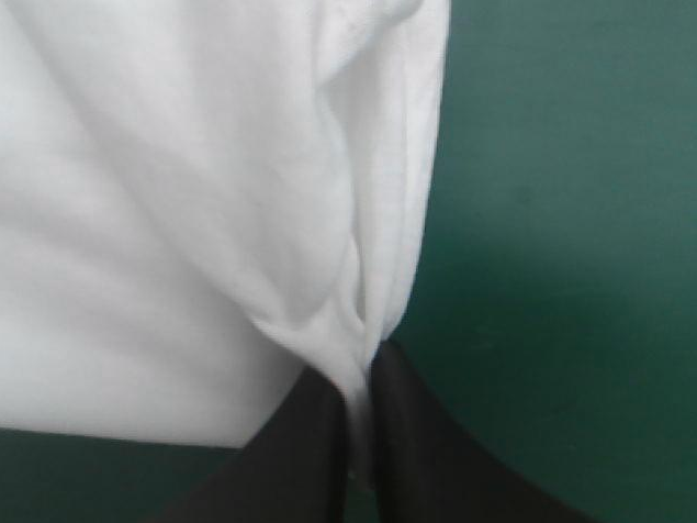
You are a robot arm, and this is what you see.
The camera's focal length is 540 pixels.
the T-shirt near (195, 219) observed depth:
109 millimetres.
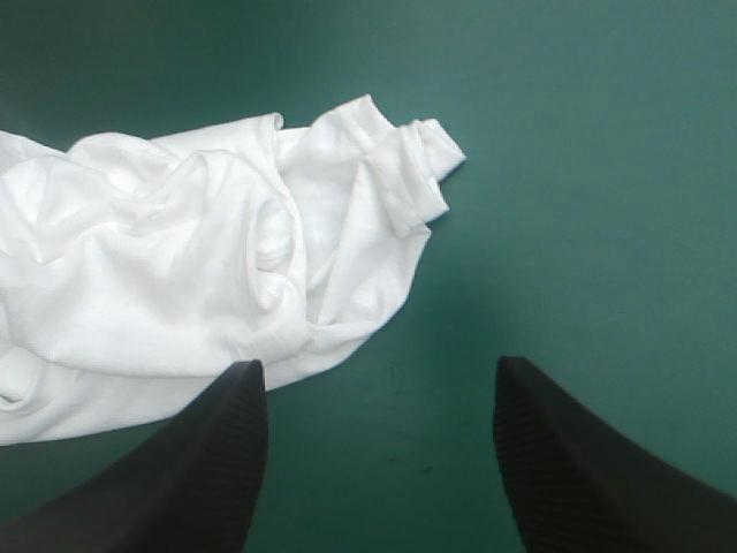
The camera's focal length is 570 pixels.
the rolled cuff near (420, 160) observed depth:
262 millimetres.
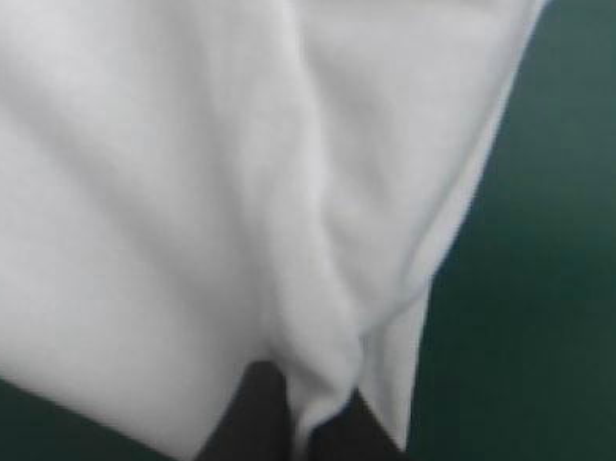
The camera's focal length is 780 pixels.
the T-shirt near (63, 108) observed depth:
141 millimetres.
